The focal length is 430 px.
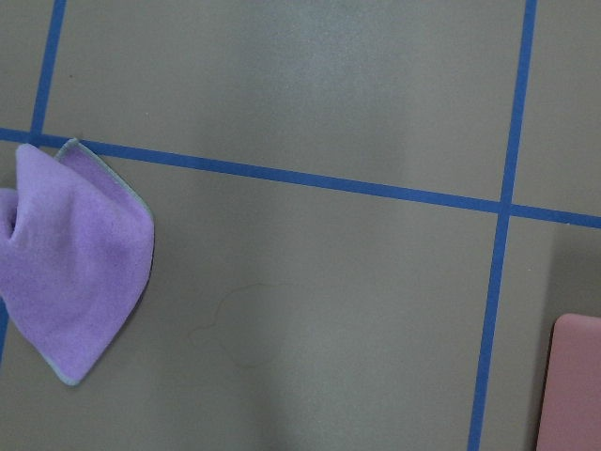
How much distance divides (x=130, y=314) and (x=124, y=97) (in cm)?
18.1

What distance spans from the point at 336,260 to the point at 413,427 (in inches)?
6.01

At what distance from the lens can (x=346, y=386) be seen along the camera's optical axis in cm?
36.2

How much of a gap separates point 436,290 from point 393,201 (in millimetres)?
83

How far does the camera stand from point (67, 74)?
0.363m

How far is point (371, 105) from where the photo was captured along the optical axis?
1.211 feet

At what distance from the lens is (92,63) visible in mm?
364

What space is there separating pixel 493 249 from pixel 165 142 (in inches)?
11.45

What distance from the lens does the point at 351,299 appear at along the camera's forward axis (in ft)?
1.194

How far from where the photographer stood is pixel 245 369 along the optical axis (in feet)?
1.181

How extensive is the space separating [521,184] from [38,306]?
1.290ft

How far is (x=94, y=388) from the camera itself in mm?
356

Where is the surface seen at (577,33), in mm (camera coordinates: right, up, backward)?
(240, 166, -376)

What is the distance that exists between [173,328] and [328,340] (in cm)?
12.9

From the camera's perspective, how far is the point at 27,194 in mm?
279

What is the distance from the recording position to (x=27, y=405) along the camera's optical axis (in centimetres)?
35.3

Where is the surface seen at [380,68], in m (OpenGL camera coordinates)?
(0.067, 0.133, -0.370)

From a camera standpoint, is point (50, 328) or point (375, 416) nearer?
point (50, 328)

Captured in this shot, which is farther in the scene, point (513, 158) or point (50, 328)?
point (513, 158)

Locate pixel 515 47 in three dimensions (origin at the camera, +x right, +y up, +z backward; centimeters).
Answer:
(18.4, 15.3, -37.4)
